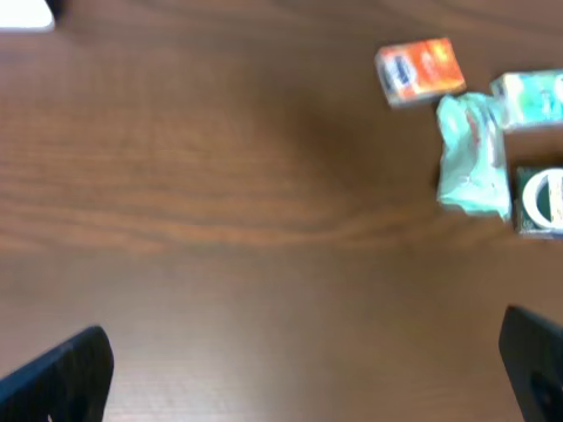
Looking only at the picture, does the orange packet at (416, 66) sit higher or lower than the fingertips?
The orange packet at (416, 66) is higher in the picture.
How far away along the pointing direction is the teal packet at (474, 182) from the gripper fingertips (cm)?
It's 25.6 cm.
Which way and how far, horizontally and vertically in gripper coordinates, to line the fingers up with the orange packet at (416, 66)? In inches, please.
It's 4.6 in right and 1.8 in up in the gripper's frame.
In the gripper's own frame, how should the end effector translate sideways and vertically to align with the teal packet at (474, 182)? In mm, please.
To line the gripper up with the teal packet at (474, 182) in its own frame, it should move 163 mm right and 51 mm down.
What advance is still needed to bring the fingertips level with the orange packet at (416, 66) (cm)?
32.2 cm.
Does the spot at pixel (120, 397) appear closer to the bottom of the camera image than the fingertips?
Yes.
